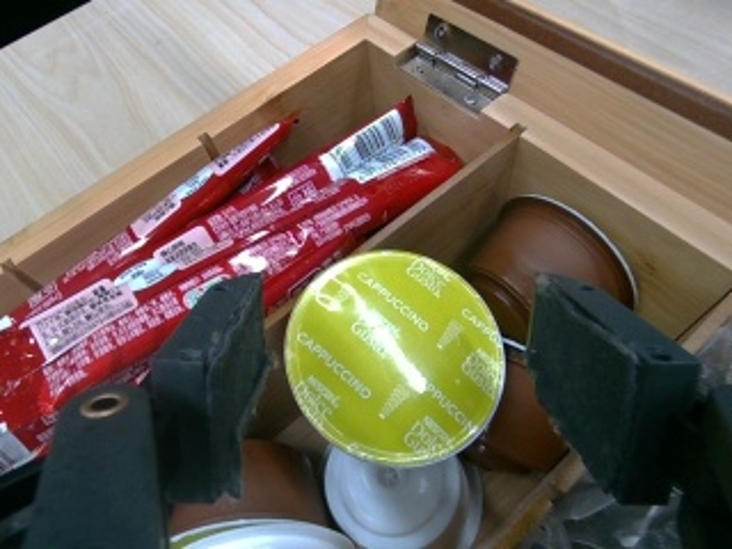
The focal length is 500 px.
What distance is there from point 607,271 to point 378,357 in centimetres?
7.3

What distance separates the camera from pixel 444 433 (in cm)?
11.3

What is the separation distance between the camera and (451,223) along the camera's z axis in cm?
15.2

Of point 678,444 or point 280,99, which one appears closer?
point 678,444

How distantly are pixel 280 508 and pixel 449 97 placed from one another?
0.131m

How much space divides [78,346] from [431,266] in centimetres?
9.0

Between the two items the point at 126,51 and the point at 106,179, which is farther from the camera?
the point at 126,51

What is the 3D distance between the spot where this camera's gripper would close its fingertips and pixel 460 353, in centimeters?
2.1

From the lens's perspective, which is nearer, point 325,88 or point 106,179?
point 106,179

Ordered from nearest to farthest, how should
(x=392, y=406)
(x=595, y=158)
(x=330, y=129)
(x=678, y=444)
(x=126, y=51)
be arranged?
(x=678, y=444)
(x=392, y=406)
(x=595, y=158)
(x=330, y=129)
(x=126, y=51)

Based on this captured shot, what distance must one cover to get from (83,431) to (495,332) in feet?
0.307

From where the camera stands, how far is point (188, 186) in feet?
0.485

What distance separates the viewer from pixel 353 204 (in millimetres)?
149

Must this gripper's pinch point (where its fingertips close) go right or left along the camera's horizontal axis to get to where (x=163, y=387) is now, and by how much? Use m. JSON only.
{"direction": "left", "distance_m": 0.034}

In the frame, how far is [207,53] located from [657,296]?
285mm

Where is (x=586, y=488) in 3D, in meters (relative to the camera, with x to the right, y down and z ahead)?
(0.045, 0.044, 0.102)

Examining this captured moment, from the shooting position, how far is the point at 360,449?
109 millimetres

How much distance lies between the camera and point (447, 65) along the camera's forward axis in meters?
0.165

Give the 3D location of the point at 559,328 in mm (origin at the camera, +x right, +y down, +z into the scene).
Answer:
(33, 9, 86)

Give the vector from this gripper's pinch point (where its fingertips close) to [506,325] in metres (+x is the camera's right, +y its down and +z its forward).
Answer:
(0.035, 0.007, 0.035)

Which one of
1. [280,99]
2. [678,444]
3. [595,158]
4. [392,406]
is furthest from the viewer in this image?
[280,99]

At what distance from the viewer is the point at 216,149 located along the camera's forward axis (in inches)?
6.37

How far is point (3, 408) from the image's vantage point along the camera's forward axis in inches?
4.71

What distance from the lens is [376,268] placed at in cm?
12.6

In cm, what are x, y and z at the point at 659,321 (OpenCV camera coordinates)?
(8.2, 1.3, 14.0)

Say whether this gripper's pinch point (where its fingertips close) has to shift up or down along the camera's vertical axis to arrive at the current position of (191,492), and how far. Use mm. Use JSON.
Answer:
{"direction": "down", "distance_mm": 22}

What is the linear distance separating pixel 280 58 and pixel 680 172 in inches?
9.36
